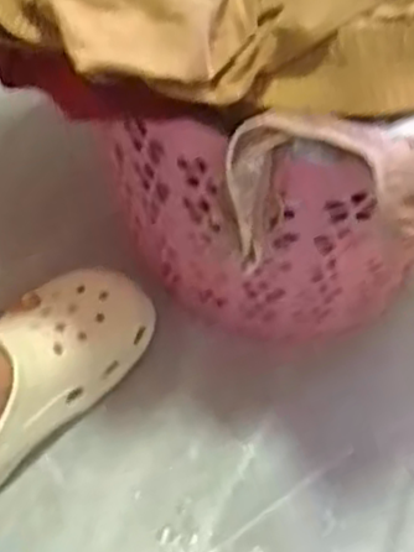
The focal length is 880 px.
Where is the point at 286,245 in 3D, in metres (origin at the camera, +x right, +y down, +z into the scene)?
(0.052, -0.020, 0.580)

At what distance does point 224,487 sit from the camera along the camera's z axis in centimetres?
67.2

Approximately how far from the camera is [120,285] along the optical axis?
0.710 meters

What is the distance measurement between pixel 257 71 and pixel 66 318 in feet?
0.975

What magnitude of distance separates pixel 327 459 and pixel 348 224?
21.0 centimetres

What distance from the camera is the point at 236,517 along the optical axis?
26.02 inches

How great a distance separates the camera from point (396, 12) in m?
0.425

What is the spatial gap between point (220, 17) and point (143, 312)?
1.026ft

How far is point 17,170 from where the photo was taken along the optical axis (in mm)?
850

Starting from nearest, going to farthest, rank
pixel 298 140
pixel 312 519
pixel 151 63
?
1. pixel 151 63
2. pixel 298 140
3. pixel 312 519

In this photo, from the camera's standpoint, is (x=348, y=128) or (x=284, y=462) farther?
(x=284, y=462)

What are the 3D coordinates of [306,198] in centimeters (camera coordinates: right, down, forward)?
(6.0, -4.7, 53.0)

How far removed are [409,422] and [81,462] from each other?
0.816ft

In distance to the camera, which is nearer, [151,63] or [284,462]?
[151,63]

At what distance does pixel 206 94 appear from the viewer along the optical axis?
0.457 meters

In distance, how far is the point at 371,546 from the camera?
65.5cm

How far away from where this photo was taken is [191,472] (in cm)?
67.8

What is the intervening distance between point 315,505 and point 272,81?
0.341 m

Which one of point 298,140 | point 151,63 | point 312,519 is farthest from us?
point 312,519

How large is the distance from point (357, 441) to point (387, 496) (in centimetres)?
4.3

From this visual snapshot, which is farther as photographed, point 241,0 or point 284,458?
point 284,458

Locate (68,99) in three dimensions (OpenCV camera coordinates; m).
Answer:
(-0.082, -0.105, 0.514)

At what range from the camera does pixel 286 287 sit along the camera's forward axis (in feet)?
2.084
